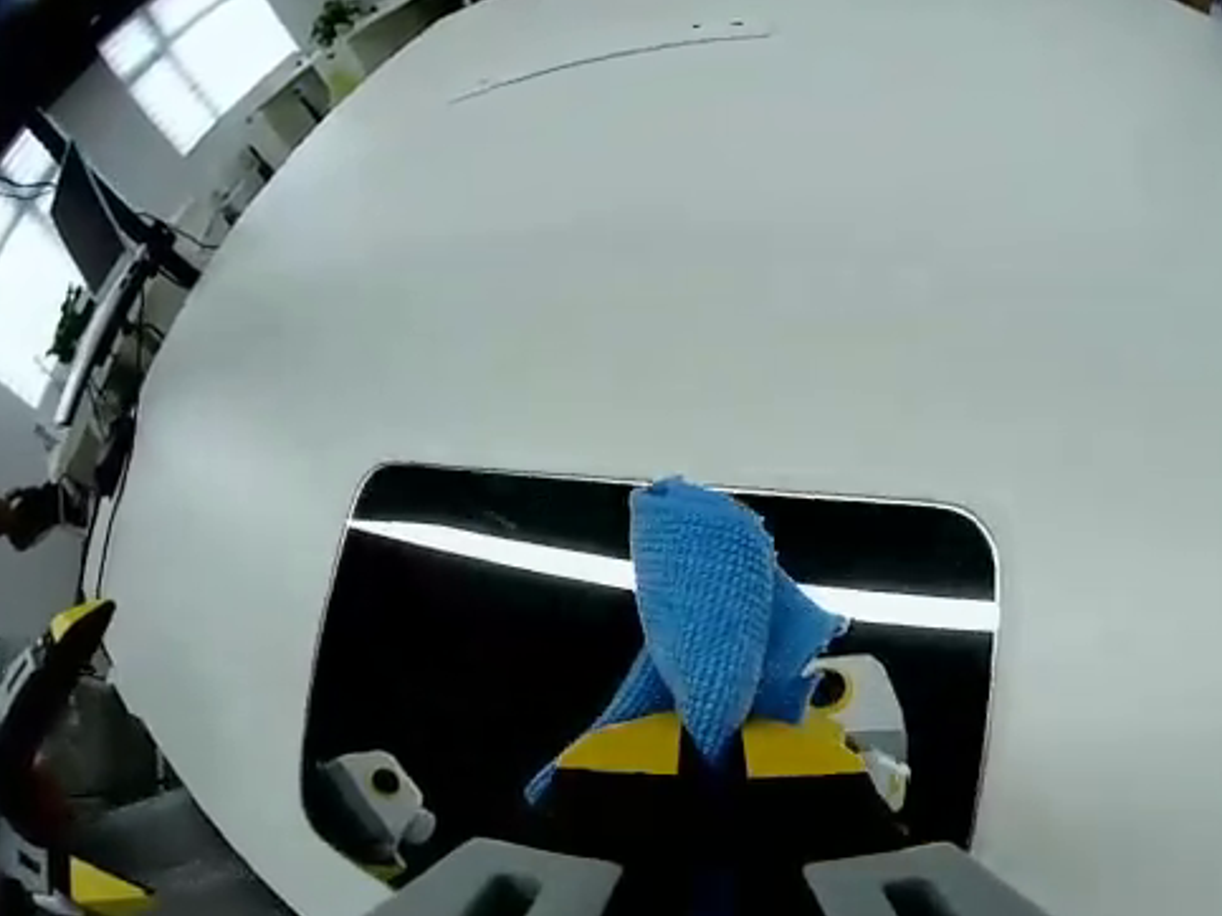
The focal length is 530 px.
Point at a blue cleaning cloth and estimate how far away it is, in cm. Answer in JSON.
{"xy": [734, 633], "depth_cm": 9.1}
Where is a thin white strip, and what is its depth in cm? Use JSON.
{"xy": [919, 611], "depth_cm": 12.7}
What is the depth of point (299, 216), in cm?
37.6
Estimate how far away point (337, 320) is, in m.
0.258
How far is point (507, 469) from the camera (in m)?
0.181
